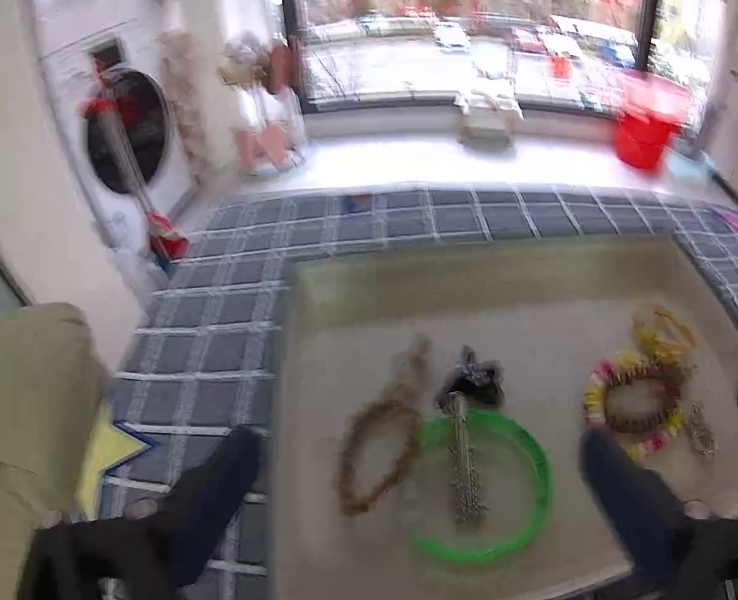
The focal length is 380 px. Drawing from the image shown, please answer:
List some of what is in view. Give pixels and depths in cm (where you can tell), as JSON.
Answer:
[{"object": "pale cushion", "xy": [12, 390]}, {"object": "beige tray", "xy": [479, 278], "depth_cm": 24.6}, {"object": "brown braided bracelet", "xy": [401, 390]}, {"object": "silver chain", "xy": [466, 471]}, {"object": "green bangle", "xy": [544, 484]}, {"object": "yellow hair tie", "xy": [665, 328]}]

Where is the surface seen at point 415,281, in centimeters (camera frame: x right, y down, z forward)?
(3.0, -1.2, 24.9)

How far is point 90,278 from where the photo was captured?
78.0 cm

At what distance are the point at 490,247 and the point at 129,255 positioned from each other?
3.757 ft

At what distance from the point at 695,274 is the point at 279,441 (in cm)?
29.5

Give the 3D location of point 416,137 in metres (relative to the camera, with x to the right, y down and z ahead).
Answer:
(0.216, -0.799, 1.758)

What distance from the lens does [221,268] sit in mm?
306

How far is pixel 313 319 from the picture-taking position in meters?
0.25

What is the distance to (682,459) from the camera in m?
0.14

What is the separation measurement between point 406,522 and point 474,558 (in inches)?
1.41

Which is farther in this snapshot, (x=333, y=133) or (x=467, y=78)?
(x=333, y=133)

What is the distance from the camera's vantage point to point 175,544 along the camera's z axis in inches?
2.33

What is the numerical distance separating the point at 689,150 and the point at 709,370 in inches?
78.46

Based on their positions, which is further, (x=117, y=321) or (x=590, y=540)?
(x=117, y=321)

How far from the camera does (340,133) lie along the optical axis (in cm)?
185.8

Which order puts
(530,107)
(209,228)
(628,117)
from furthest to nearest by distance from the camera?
(530,107), (628,117), (209,228)

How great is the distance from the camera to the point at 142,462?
0.19 meters

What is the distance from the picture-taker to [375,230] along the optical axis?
1.034 feet
